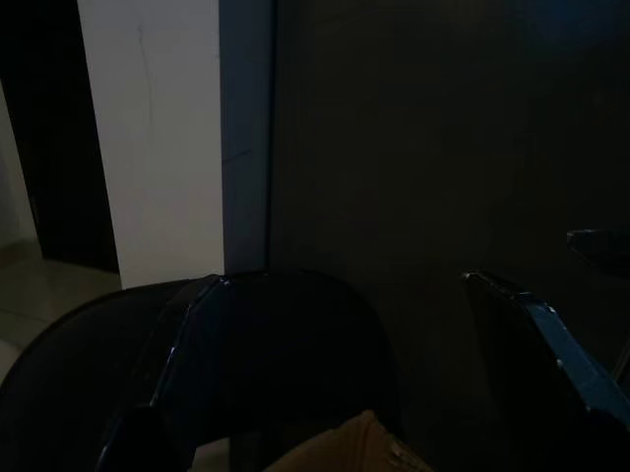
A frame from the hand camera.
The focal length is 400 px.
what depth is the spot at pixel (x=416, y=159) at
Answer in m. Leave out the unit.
0.477

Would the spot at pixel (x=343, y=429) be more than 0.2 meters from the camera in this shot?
Yes.

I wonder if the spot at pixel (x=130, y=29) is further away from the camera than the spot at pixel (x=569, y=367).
Yes.

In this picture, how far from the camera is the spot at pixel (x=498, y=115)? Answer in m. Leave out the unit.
0.436

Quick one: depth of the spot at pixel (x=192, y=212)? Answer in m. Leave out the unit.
0.438

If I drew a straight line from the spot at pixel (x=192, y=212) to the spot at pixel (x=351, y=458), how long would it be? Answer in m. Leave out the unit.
0.330

